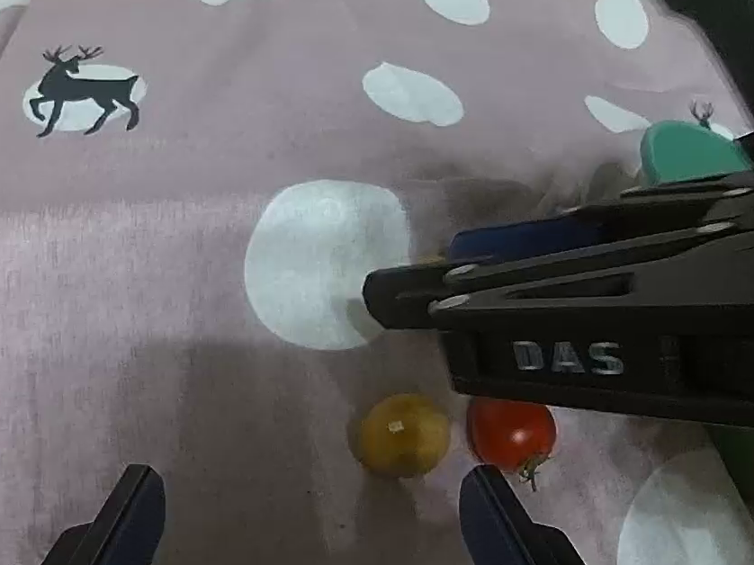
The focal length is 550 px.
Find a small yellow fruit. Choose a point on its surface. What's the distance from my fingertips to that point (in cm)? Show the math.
Where the fingertips would meet: at (312, 472), depth: about 13.1 cm
Small yellow fruit: at (405, 434), depth: about 15.9 cm
Ahead = object depth - fingertip depth = 15.9 - 13.1 = 2.8 cm
Right of the fingertips: about 2.7 cm
Down from the fingertips: about -0.4 cm
Distance = sqrt(ahead^2 + right^2 + down^2) = sqrt(2.8^2 + 2.7^2 + (-0.4)^2) = 3.9 cm
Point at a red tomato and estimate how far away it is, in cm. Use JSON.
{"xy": [509, 434], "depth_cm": 16.8}
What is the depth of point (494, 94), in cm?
35.5
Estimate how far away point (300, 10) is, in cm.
36.2
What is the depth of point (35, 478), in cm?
14.6
